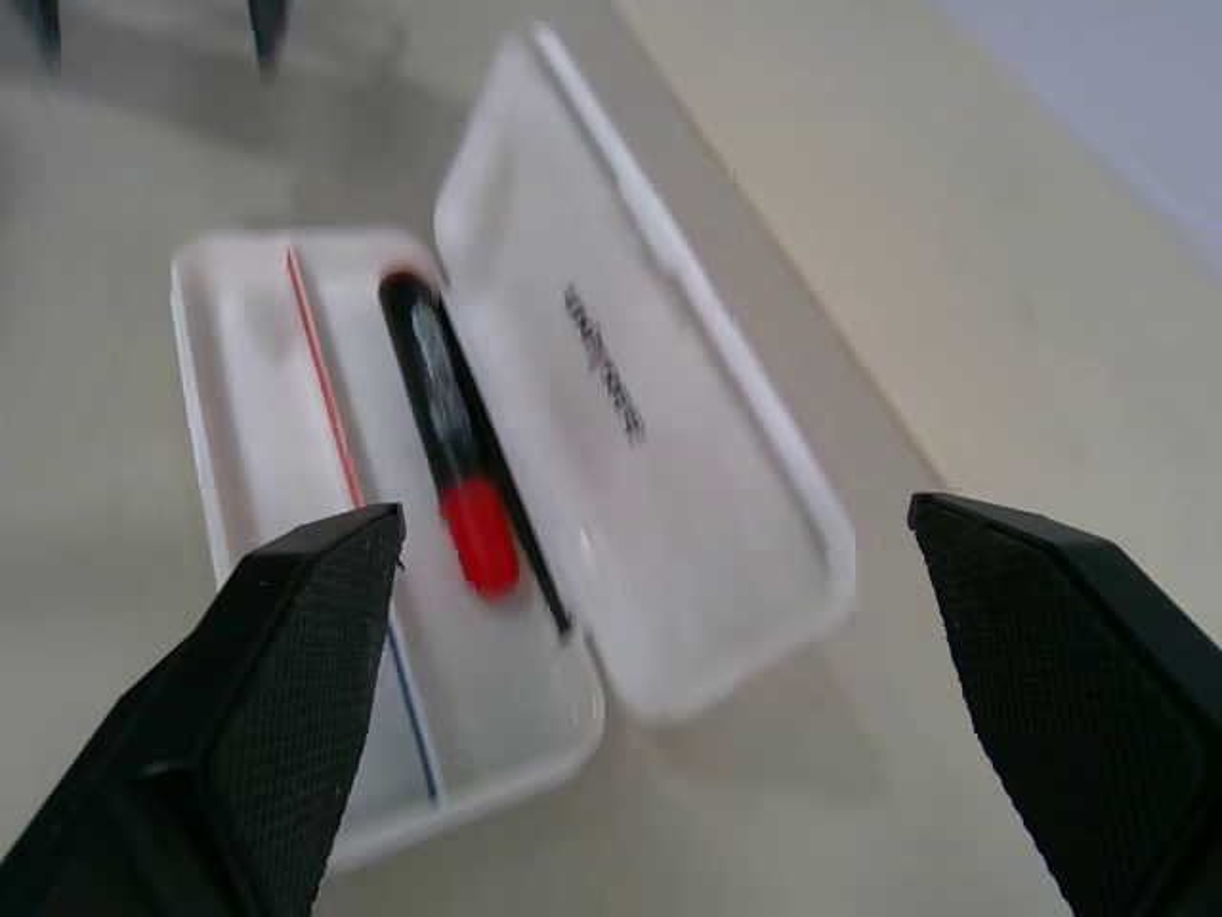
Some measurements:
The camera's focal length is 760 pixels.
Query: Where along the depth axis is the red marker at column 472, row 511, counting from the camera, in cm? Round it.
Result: Roughly 23 centimetres from the viewpoint.
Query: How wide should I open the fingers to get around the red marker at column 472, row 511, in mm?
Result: Somewhere near 17 millimetres.
